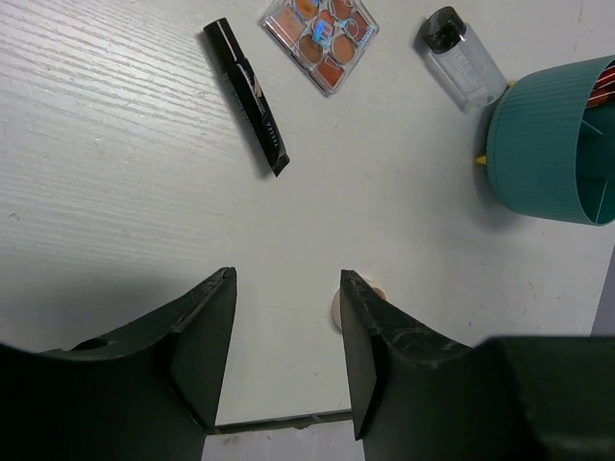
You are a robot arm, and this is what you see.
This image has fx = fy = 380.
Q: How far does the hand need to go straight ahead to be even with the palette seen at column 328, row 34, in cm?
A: The palette seen at column 328, row 34: 19.7 cm.
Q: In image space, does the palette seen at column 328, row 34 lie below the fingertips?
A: No.
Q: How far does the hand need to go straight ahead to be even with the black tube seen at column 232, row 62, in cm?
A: The black tube seen at column 232, row 62: 14.0 cm.
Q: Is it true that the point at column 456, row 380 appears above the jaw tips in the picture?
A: No.
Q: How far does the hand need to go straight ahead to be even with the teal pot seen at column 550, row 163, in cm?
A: The teal pot seen at column 550, row 163: 16.9 cm.
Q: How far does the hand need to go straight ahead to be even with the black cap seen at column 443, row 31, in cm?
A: The black cap seen at column 443, row 31: 23.0 cm.
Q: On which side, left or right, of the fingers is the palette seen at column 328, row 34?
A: Easy: right.
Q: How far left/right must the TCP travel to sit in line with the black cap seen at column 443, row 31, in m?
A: About 0.117 m right.
